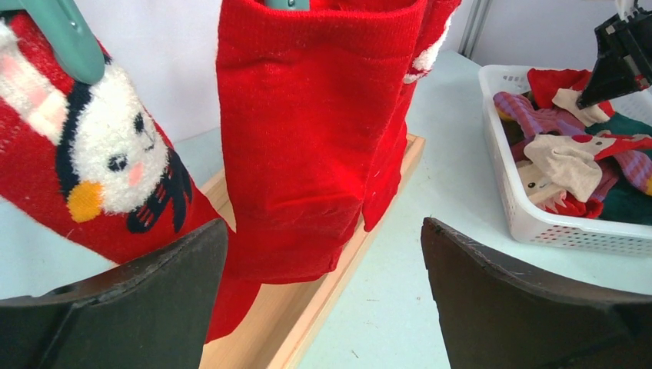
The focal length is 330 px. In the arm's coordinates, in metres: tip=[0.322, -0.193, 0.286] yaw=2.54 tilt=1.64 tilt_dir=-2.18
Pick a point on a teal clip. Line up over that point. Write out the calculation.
Teal clip: pixel (73, 57)
Going straight down, the gripper lands: below the picture
Offset right in the picture: about -0.065 m
Offset up in the picture: about -0.006 m (measured in the arm's xy plane; from this camera angle, the point appears above the landing spot)
Picture right, in the arm's axes = (cos(yaw), sin(yaw)) = (cos(2.54), sin(2.54)) = (-0.824, 0.566)
Picture up, in the arm's axes = (-sin(yaw), cos(yaw)) = (-0.566, -0.824)
Move = offset right * picture right + offset up * picture up = -0.065 * (-0.824, 0.566) + (-0.006) * (-0.566, -0.824) = (0.057, -0.032) m
Target = tip + move = (0.322, -0.193) + (0.057, -0.032) = (0.379, -0.225) m
Length of the move = sqrt(0.057^2 + (-0.032)^2) = 0.065 m
Lined up to begin with (within 0.02 m)? 0.065 >= 0.02, so no
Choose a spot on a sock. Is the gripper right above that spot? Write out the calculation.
Sock: pixel (96, 178)
Going straight down, the gripper lands: below the picture
Offset right in the picture: about -0.065 m
Offset up in the picture: about -0.024 m (measured in the arm's xy plane; from this camera angle, the point appears above the landing spot)
Picture right, in the arm's axes = (cos(yaw), sin(yaw)) = (cos(2.54), sin(2.54)) = (-0.824, 0.566)
Picture up, in the arm's axes = (-sin(yaw), cos(yaw)) = (-0.566, -0.824)
Move = offset right * picture right + offset up * picture up = -0.065 * (-0.824, 0.566) + (-0.024) * (-0.566, -0.824) = (0.067, -0.017) m
Target = tip + move = (0.322, -0.193) + (0.067, -0.017) = (0.389, -0.210) m
Length of the move = sqrt(0.067^2 + (-0.017)^2) = 0.069 m
Lined up (within 0.02 m)? 0.069 >= 0.02, so no
